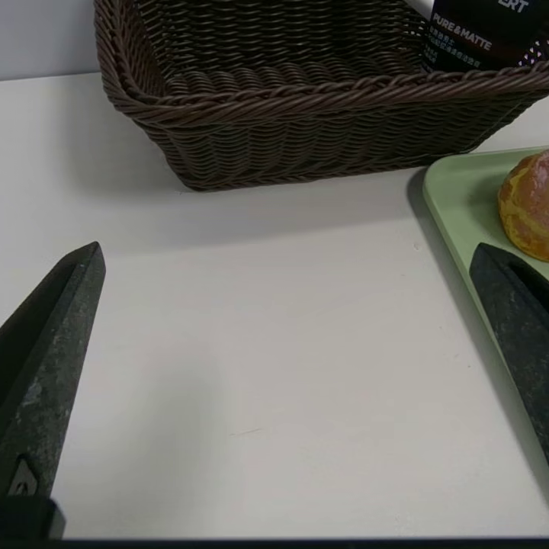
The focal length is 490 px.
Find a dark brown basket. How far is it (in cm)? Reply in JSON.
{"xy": [313, 96], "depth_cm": 25.8}
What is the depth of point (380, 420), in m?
0.261
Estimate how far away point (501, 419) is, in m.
0.261
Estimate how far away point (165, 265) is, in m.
0.318
